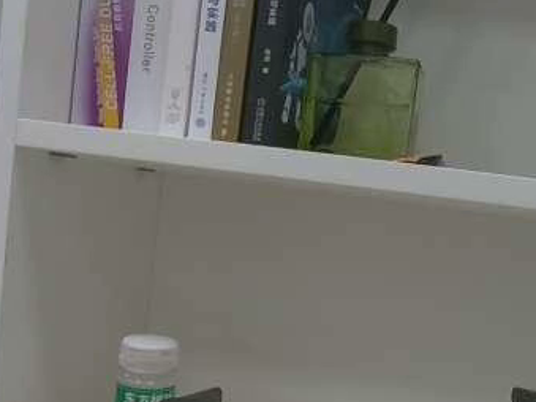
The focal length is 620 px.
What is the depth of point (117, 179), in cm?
55.3
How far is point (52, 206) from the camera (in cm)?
46.5
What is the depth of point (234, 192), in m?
0.636
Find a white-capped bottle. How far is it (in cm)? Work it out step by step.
Position in the image: (149, 358)
Edge pixels: (118, 377), (175, 382)
Apparent size = √((175 − 118)² + (382 − 377)²) = 57 px
Actual size ≈ 3.9 cm
Distance = focal length × actual size ÷ apparent size = 620 × 3.9 ÷ 57 = 42.4 cm
